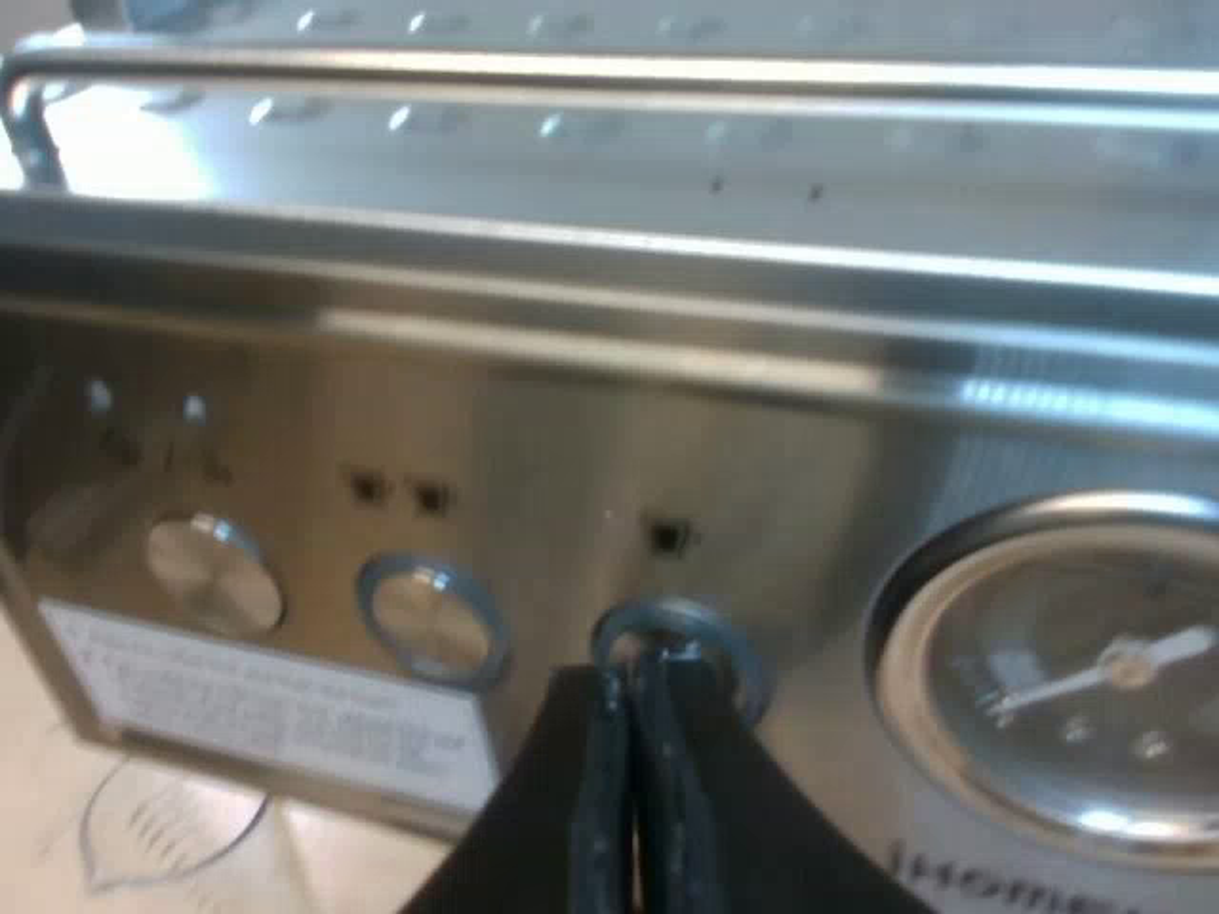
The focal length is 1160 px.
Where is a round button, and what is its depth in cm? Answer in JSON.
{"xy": [204, 562], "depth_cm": 14.4}
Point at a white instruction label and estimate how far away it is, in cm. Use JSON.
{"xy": [387, 734], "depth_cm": 15.2}
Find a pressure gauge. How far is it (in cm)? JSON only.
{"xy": [1048, 671], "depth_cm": 11.1}
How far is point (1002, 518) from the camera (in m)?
0.100
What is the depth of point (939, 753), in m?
0.119
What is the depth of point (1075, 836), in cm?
11.9
